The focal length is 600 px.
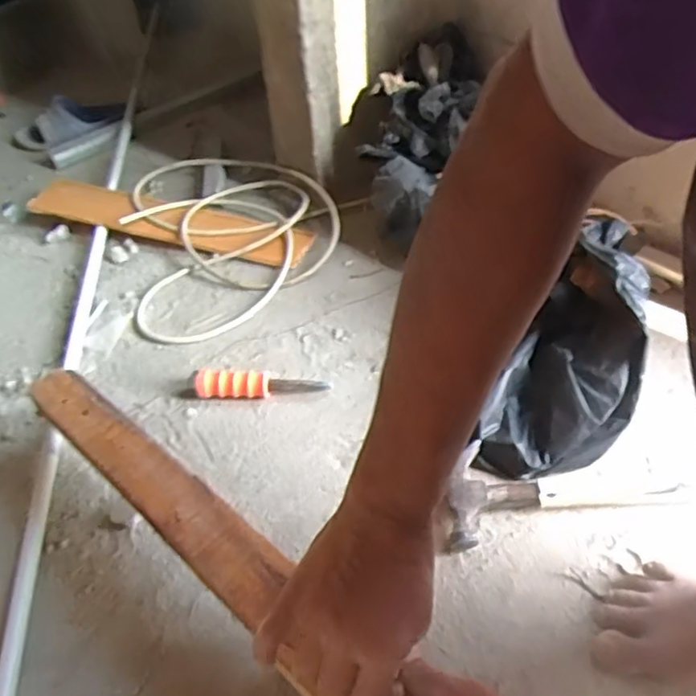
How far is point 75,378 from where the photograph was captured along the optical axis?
2.123 feet

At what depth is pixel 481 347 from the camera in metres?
0.360

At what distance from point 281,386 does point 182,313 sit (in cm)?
22.3

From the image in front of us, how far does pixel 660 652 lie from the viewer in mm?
496

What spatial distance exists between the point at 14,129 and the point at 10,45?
0.210 m

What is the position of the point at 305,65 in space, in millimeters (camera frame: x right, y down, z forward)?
(-61, -403, 860)

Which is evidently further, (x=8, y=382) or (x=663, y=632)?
(x=8, y=382)

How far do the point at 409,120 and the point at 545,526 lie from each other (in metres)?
0.573

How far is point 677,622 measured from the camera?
501 millimetres

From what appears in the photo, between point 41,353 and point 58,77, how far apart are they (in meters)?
0.941

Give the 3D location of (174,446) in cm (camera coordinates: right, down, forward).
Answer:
(-19.9, 11.3, 68.9)

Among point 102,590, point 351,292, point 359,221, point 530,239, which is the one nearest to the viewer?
point 530,239

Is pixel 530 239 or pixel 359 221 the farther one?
pixel 359 221

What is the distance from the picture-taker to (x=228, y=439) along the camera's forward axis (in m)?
0.695

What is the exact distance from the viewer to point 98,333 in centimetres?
81.6

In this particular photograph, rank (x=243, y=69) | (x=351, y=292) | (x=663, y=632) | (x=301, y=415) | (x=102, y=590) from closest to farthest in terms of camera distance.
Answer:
(x=663, y=632) → (x=102, y=590) → (x=301, y=415) → (x=351, y=292) → (x=243, y=69)

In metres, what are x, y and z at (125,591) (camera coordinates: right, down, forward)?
(-0.212, 0.233, 0.576)

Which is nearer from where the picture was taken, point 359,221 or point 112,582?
point 112,582

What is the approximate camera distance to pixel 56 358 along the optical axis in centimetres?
80.3

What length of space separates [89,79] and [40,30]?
0.182 m

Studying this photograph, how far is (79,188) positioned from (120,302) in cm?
26.8

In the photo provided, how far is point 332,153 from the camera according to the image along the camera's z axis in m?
0.956

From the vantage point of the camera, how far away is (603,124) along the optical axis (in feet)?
0.848
